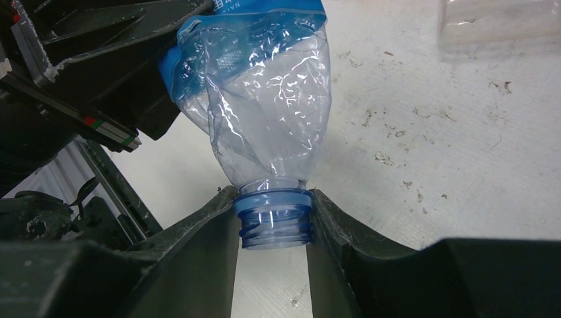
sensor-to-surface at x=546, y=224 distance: 8.9in
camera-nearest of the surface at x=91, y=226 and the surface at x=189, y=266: the surface at x=189, y=266
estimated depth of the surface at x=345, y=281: 2.5in
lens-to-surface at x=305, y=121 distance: 5.0in
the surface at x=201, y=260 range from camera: 2.8in
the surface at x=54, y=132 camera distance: 6.4in
